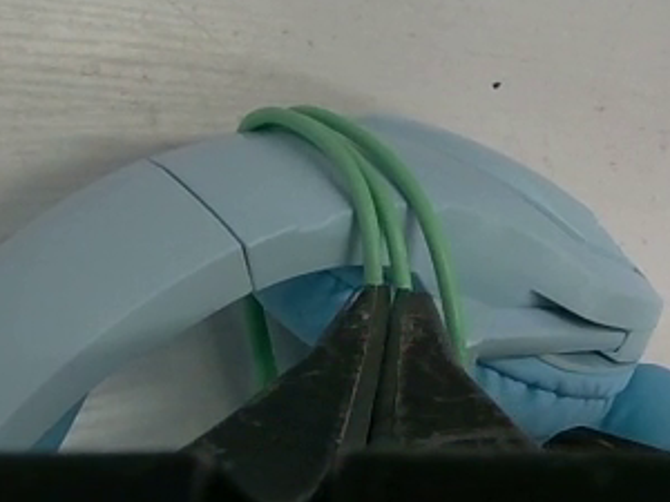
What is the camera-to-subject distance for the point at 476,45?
275 mm

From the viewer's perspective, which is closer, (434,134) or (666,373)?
(434,134)

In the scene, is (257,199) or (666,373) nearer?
(257,199)

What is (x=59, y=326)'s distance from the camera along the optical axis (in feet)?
0.46

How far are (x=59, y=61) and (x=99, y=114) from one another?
1.5 centimetres

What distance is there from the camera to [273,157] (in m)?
0.16

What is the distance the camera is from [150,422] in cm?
23.0

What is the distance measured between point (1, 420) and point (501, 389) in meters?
0.09

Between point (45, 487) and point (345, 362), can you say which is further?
point (345, 362)

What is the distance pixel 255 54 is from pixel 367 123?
0.06 m

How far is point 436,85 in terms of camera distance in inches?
10.56

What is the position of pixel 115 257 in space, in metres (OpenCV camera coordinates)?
(-0.035, 0.001, 0.144)

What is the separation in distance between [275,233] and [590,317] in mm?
78

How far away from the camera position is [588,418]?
199 millimetres

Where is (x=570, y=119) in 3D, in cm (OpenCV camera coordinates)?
(8.3, -4.7, 30.2)

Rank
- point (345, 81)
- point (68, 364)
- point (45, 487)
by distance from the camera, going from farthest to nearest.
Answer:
point (345, 81), point (68, 364), point (45, 487)

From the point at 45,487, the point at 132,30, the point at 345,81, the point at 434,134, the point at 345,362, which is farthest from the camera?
the point at 345,81

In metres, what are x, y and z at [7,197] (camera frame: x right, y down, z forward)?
(-0.073, -0.012, 0.205)

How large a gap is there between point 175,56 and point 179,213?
0.09 m

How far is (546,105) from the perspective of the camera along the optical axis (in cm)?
29.4

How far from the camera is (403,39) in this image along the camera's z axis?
0.26 meters

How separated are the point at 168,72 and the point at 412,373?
5.60 inches

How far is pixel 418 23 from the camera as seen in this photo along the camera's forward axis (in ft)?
0.86
